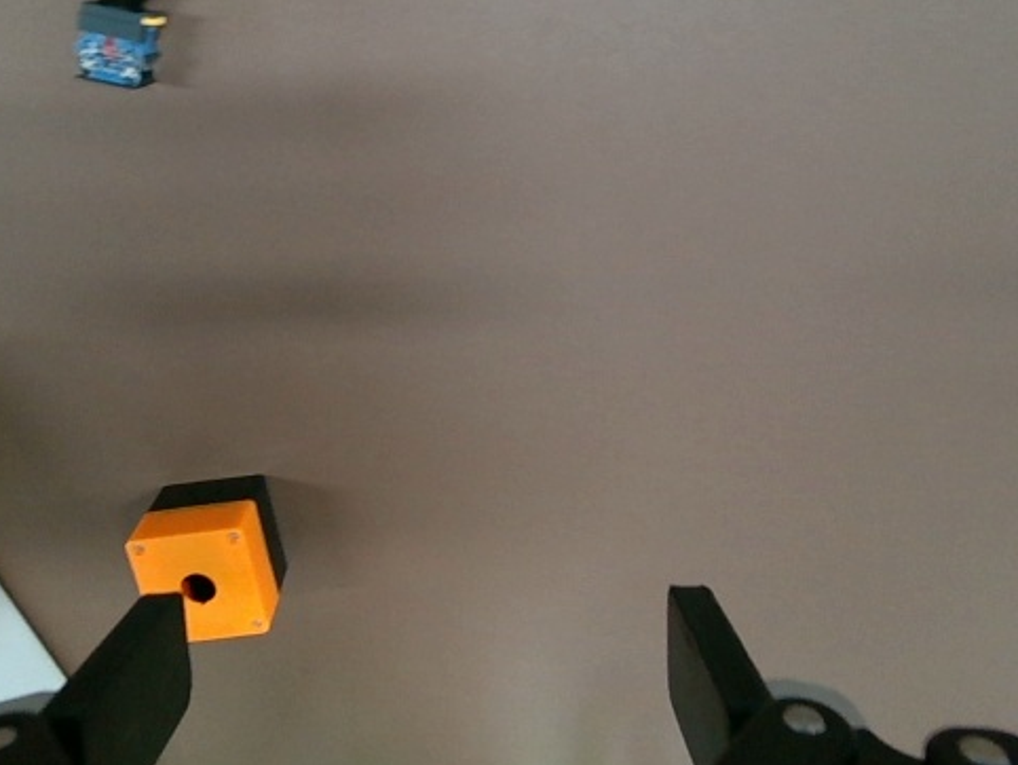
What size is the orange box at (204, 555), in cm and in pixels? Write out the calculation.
Real size ≈ 9.6 cm
Endpoints: (196, 485), (215, 638)
Size in pixels = √((215 − 196)² + (638 − 485)²) = 154 px
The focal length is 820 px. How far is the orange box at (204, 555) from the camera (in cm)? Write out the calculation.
Distance = focal length × real size / size in pixels = 820 × 9.6 / 154 = 51.1 cm
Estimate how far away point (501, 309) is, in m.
0.51
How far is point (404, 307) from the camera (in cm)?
51.0
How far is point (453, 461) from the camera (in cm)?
54.6
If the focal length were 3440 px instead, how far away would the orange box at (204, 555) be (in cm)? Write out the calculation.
Distance = focal length × real size / size in pixels = 3440 × 9.6 / 154 = 214.4 cm
